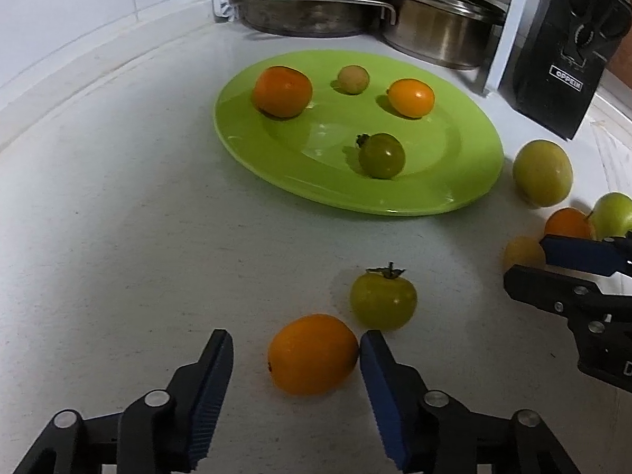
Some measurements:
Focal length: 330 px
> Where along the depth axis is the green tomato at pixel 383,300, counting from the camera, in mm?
130 millimetres
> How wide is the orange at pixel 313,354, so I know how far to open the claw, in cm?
3 centimetres
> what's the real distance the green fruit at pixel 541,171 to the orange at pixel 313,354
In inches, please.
8 inches
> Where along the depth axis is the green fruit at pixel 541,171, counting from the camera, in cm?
17 centimetres
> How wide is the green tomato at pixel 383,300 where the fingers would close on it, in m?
0.03 metres
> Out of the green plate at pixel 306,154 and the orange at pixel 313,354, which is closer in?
The orange
